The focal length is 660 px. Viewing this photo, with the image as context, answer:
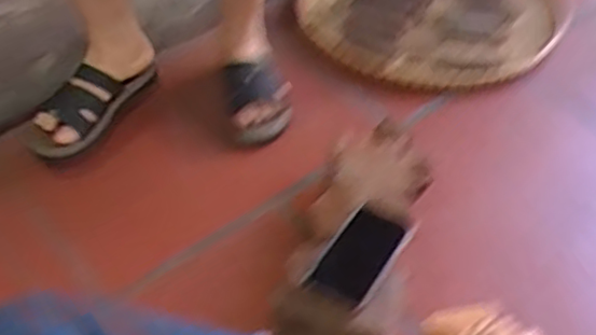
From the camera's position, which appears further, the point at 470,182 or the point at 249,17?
the point at 249,17

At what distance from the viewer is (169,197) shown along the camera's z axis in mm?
1005

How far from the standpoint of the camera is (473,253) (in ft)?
2.771

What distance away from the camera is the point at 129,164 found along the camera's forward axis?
0.996m

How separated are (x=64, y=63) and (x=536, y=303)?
2.447 feet

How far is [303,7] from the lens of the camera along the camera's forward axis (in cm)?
125.7

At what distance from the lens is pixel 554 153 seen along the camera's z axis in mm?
1002

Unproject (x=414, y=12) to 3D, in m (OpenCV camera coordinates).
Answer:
(0.220, -0.291, 1.235)

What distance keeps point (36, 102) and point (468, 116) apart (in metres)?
0.654

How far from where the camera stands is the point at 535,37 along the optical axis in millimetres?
1197

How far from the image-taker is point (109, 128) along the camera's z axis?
998mm

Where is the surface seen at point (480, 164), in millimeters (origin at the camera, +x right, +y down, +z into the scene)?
(269, -5, 953)

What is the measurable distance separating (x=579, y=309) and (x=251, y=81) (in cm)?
57.8

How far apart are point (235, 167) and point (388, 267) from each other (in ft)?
1.182

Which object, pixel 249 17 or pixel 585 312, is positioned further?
pixel 249 17

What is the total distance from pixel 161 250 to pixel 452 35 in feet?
2.078

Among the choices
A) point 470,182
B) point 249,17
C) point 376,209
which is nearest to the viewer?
point 376,209

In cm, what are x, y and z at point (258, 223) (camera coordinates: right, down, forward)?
(-5.2, 7.6, 90.5)

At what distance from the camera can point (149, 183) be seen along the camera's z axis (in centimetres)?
99.9

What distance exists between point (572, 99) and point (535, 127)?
0.113 m

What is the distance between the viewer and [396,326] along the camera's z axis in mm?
751

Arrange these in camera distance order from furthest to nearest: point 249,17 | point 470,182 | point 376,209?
point 249,17 > point 470,182 > point 376,209
